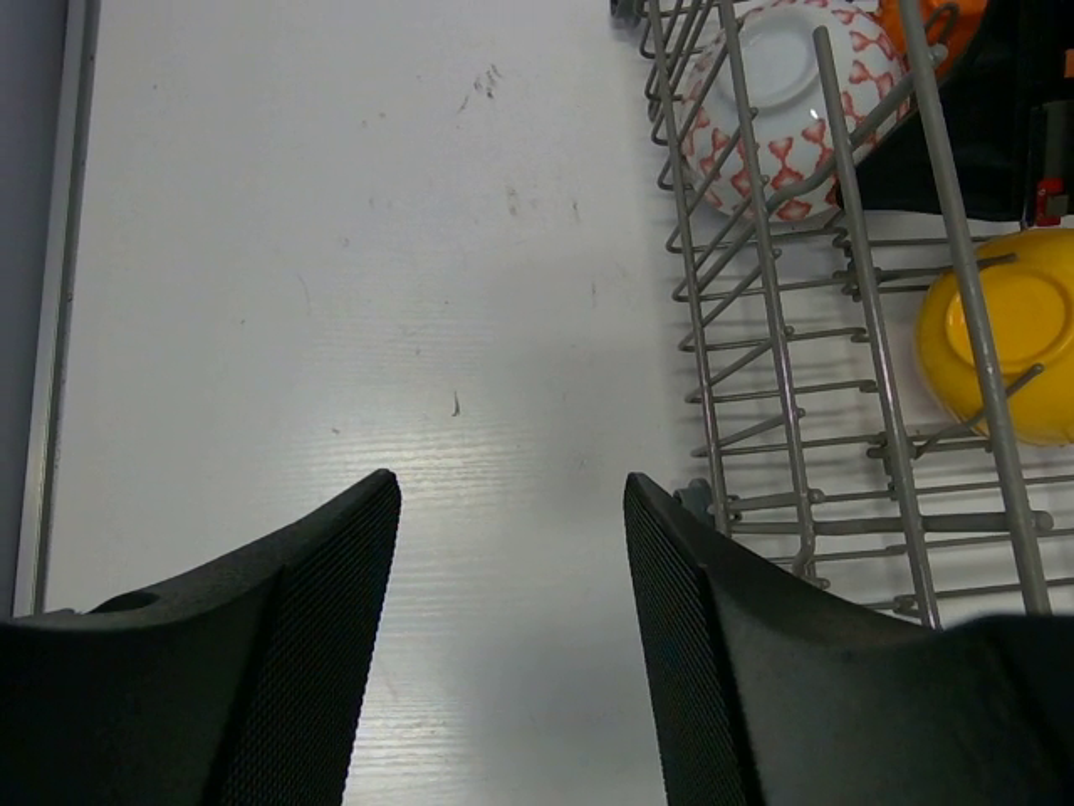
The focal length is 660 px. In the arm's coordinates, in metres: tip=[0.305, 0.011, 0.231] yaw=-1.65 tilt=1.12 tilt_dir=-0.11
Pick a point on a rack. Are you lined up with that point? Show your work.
Rack: at (900, 491)
Going straight down, the gripper lands at: (495, 535)
Gap right in the picture ≈ 0.114 m
Gap up in the picture ≈ 0.005 m
Picture right, in the arm's axes = (cos(yaw), sin(yaw)) = (cos(-1.65), sin(-1.65)) = (-0.079, -0.997)
Picture up, in the arm's axes = (-sin(yaw), cos(yaw)) = (0.997, -0.079)
Move = gap right × picture right + gap up × picture up = 0.114 × (-0.079, -0.997) + 0.005 × (0.997, -0.079) = (-0.004, -0.114) m
Goal = tip + move = (0.305, 0.011) + (-0.004, -0.114) = (0.301, -0.103) m
Distance to move = √((-0.004)² + (-0.114)²) = 0.114 m
Lined up (within 0.02 m)? 0.114 ≥ 0.02, so no
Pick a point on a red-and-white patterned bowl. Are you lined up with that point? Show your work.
Red-and-white patterned bowl: at (777, 29)
Going straight down, the gripper lands at: (495, 535)
Gap right in the picture ≈ 0.127 m
Gap up in the picture ≈ 0.234 m
Picture right, in the arm's axes = (cos(yaw), sin(yaw)) = (cos(-1.65), sin(-1.65)) = (-0.079, -0.997)
Picture up, in the arm's axes = (-sin(yaw), cos(yaw)) = (0.997, -0.079)
Move = gap right × picture right + gap up × picture up = 0.127 × (-0.079, -0.997) + 0.234 × (0.997, -0.079) = (0.223, -0.145) m
Goal = tip + move = (0.305, 0.011) + (0.223, -0.145) = (0.528, -0.134) m
Distance to move = √(0.223² + (-0.145)²) = 0.266 m
Lined up (within 0.02 m)? 0.266 ≥ 0.02, so no
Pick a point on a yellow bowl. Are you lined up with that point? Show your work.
Yellow bowl: at (1027, 286)
Going straight down, the gripper lands at: (495, 535)
Gap right in the picture ≈ 0.238 m
Gap up in the picture ≈ 0.109 m
Picture right, in the arm's axes = (cos(yaw), sin(yaw)) = (cos(-1.65), sin(-1.65)) = (-0.079, -0.997)
Picture up, in the arm's axes = (-sin(yaw), cos(yaw)) = (0.997, -0.079)
Move = gap right × picture right + gap up × picture up = 0.238 × (-0.079, -0.997) + 0.109 × (0.997, -0.079) = (0.090, -0.246) m
Goal = tip + move = (0.305, 0.011) + (0.090, -0.246) = (0.395, -0.235) m
Distance to move = √(0.090² + (-0.246)²) = 0.262 m
Lined up (within 0.02 m)? 0.262 ≥ 0.02, so no
